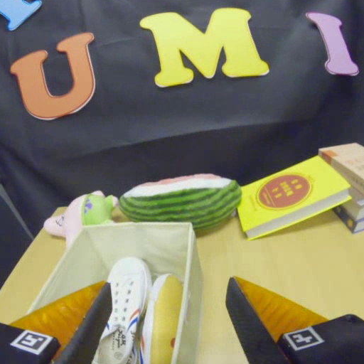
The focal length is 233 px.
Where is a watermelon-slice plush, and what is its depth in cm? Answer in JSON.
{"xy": [181, 201], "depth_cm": 48.1}
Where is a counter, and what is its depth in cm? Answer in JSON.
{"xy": [343, 268], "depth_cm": 35.0}
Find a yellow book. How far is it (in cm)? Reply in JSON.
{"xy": [289, 196], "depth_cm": 48.6}
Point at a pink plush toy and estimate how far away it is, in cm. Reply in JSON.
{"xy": [77, 215], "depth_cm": 51.3}
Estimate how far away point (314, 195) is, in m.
0.441
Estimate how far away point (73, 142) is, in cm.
70.8
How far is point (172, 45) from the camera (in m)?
0.555
